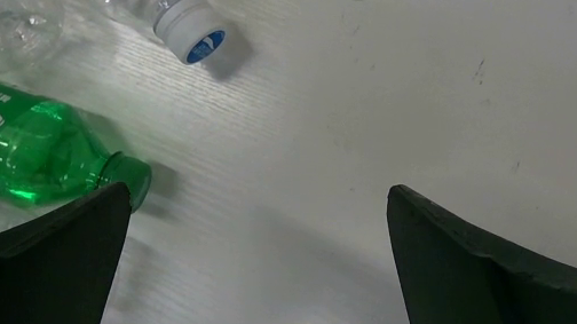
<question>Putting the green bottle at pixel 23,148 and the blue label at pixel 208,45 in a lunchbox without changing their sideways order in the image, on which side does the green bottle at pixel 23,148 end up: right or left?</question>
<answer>Left.</answer>
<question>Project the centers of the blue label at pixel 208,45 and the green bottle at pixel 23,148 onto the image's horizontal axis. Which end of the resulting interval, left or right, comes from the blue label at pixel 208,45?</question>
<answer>Right.</answer>
